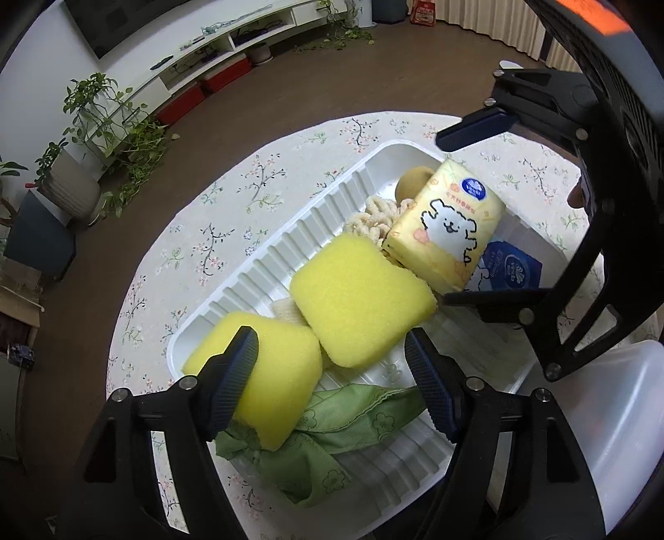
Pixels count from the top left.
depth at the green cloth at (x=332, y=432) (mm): 115
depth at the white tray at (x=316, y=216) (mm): 193
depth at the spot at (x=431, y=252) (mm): 132
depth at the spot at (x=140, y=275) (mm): 227
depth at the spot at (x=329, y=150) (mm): 247
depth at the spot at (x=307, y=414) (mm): 119
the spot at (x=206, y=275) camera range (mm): 214
